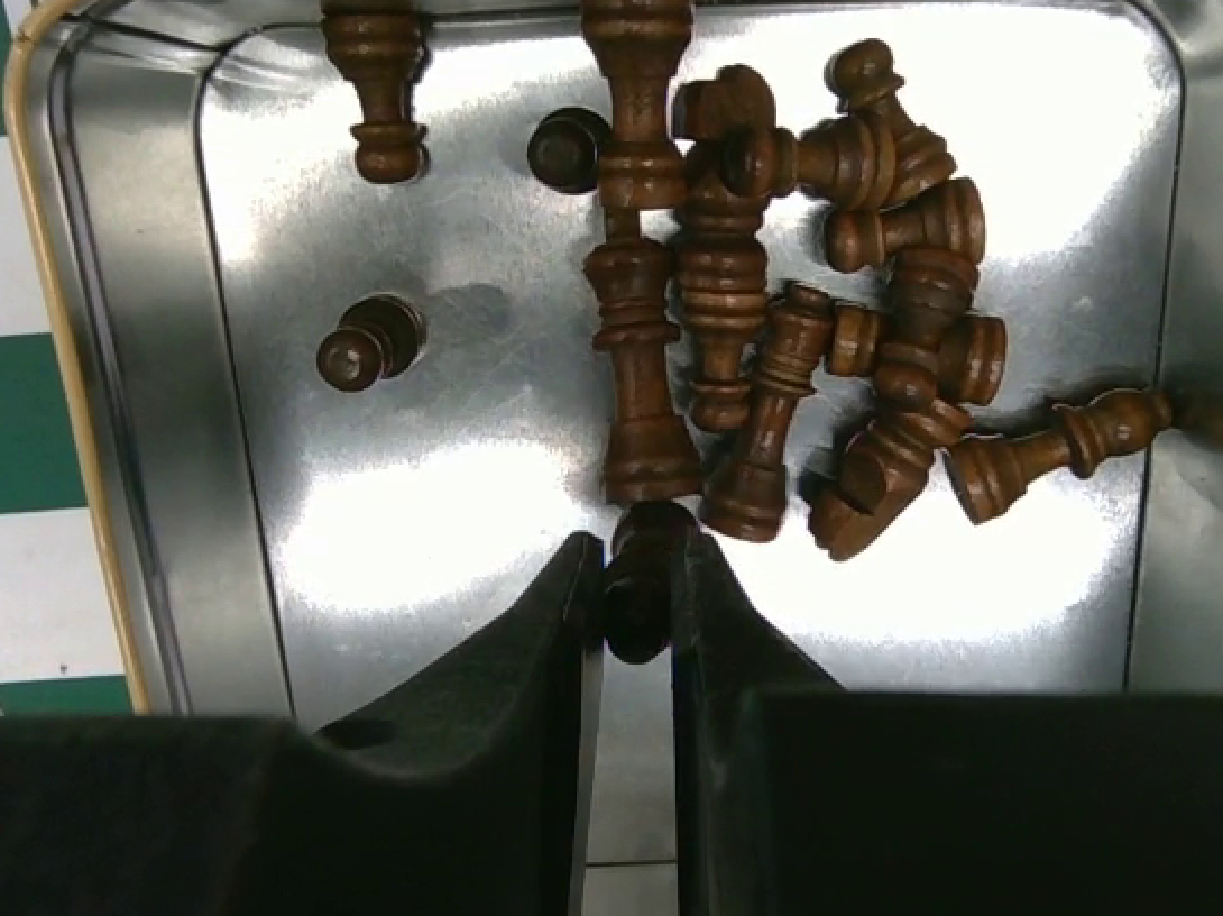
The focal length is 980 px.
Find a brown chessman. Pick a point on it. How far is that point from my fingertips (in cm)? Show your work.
Where the fingertips would meet: pixel (636, 554), depth ≈ 14.9 cm
Brown chessman: pixel (1105, 429), depth ≈ 18.2 cm
Ahead = object depth − fingertip depth = 18.2 − 14.9 = 3.3 cm
Right of the fingertips ≈ 8.6 cm
Down from the fingertips ≈ -1.9 cm
Distance = √(ahead² + right² + down²) = √(3.3² + 8.6² + (-1.9)²) = 9.4 cm
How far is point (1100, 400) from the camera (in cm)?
18.5
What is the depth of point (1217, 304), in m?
0.169
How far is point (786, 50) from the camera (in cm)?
17.5
